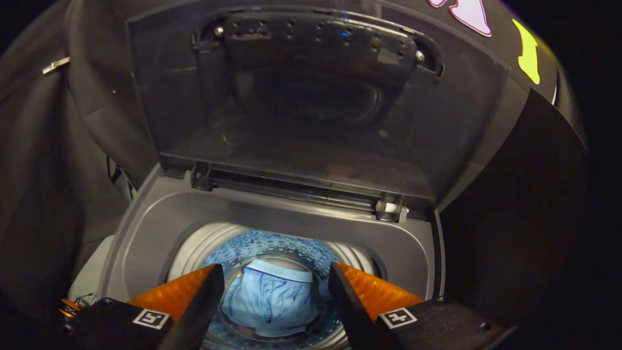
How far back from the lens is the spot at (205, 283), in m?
0.103 meters
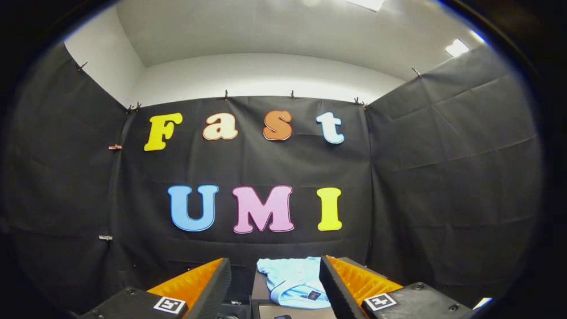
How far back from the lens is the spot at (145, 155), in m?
1.037 meters
